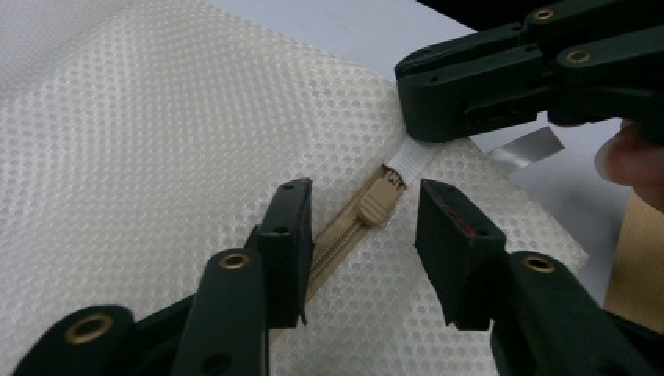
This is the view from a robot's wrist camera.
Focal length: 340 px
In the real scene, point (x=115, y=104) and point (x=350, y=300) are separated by 0.146 m, point to point.
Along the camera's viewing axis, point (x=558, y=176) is 0.202 m out.
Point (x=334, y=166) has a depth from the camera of 0.115 m.
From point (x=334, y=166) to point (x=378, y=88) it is 0.040 m.
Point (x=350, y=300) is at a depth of 0.100 m.
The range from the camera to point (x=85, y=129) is 0.154 m.
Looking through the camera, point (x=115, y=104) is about 0.162 m away.
